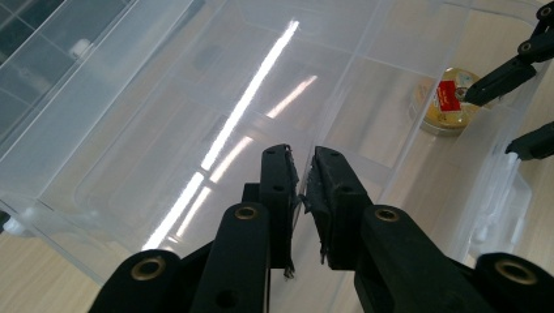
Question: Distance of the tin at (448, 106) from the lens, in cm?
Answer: 27.8 centimeters.

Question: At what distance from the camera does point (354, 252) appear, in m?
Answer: 0.082 meters.

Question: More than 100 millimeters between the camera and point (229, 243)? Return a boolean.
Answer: False

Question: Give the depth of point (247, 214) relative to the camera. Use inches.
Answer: 3.0 inches.

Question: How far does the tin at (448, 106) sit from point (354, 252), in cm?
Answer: 25.7 centimeters.

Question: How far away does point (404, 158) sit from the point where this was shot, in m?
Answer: 0.292 meters.

